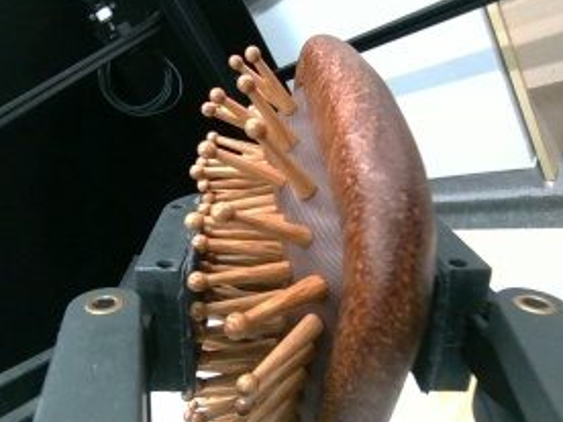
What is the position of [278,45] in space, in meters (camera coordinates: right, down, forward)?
(-0.012, -0.592, 1.576)

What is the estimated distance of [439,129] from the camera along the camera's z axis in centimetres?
147.1

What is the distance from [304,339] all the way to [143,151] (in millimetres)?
1415

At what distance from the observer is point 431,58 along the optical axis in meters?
1.341

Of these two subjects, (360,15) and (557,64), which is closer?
(557,64)

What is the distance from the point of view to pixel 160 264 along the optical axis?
3.23 inches

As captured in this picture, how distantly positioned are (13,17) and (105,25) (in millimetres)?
246

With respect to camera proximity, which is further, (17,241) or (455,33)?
(455,33)

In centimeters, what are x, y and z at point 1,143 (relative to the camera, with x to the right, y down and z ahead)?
(-73.4, -17.6, 110.1)

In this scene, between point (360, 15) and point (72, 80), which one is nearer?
point (72, 80)

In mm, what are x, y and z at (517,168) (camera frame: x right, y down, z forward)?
(740, -136, 1441)

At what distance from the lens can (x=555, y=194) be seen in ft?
4.534

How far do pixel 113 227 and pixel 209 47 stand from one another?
2.102 ft

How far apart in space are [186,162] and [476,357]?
4.857ft

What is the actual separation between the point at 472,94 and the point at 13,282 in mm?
1409

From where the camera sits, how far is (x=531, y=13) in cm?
116.2

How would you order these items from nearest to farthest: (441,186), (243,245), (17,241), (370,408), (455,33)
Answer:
(370,408) → (243,245) → (17,241) → (455,33) → (441,186)

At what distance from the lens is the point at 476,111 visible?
1378mm

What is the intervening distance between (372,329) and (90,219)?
135.5 centimetres

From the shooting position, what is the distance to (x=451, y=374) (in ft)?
0.287

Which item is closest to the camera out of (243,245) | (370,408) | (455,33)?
(370,408)

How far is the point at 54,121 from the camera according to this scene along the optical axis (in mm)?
1205

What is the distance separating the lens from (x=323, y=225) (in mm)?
86
